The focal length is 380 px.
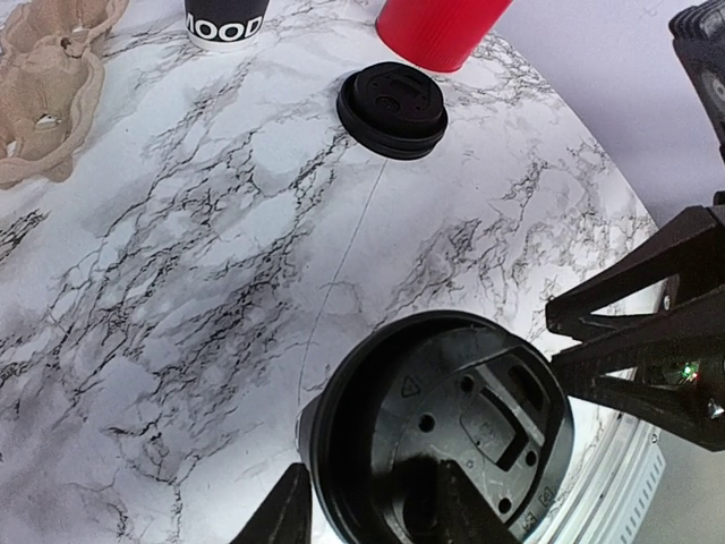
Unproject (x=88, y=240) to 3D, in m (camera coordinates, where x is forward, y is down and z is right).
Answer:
(0.182, -0.023, -0.164)

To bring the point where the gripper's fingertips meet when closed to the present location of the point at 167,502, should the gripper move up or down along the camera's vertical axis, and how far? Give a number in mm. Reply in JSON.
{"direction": "down", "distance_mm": 62}

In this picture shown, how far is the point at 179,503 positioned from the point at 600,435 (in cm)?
31.9

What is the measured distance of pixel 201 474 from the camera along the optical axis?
0.167m

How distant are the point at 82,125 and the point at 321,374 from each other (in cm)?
19.6

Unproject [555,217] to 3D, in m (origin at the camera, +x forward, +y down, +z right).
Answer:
(0.333, -0.059, 0.178)

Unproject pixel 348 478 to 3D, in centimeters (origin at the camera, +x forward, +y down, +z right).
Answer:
(8.6, 4.9, -0.5)

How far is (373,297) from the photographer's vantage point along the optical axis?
23.6 centimetres

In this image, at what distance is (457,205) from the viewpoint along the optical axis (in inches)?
11.33

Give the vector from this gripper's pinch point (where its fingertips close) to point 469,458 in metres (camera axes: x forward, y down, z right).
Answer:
(0.002, -0.004, 0.027)

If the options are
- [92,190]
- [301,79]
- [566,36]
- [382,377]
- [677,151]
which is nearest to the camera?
[382,377]

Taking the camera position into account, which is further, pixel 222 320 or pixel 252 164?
pixel 252 164

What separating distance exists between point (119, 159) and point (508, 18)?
56.7cm

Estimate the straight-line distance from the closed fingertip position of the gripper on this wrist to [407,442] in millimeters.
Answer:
15

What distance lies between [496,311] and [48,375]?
29.1 cm

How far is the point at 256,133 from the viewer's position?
245 millimetres

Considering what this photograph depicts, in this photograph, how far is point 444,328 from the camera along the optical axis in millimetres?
112

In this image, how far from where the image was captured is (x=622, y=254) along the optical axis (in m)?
0.363

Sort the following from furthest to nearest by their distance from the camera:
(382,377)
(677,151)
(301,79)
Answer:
(677,151) → (301,79) → (382,377)

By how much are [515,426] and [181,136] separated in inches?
9.89

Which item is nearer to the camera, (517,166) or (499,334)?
(499,334)

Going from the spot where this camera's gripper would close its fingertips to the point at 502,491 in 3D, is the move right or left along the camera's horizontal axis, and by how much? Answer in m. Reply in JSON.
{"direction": "right", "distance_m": 0.038}

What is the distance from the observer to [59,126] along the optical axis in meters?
0.188

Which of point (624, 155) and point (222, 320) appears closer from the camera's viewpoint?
point (222, 320)

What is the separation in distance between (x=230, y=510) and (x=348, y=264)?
6.28 inches

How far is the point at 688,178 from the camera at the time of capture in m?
0.400

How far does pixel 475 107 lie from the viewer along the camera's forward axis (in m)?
0.345
